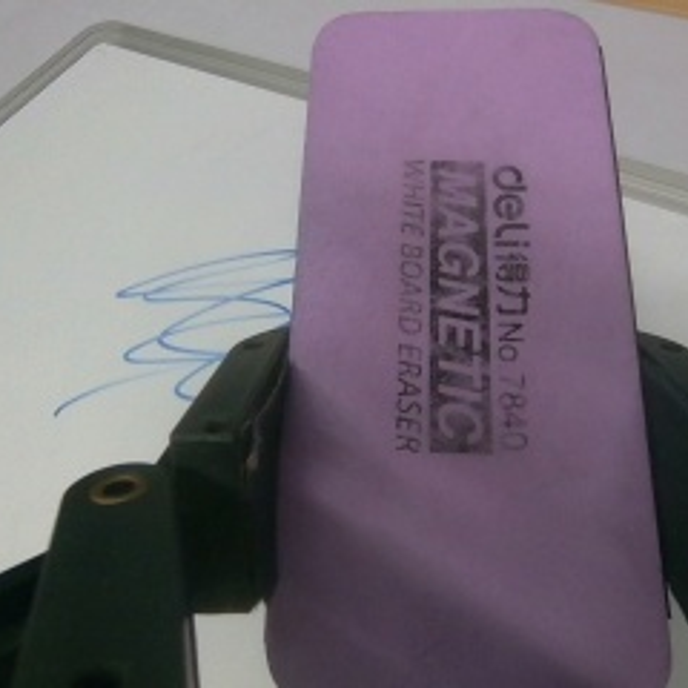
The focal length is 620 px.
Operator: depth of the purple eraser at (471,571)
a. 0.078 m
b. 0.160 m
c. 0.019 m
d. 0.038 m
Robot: a
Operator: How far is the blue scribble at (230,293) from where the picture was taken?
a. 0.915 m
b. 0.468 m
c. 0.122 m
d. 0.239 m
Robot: d
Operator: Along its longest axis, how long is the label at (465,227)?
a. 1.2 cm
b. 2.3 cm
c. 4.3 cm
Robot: c
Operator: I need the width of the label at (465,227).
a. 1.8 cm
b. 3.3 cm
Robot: a
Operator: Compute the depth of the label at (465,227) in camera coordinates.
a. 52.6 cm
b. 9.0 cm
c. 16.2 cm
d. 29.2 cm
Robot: b
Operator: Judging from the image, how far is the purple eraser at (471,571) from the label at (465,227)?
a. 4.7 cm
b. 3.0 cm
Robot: a
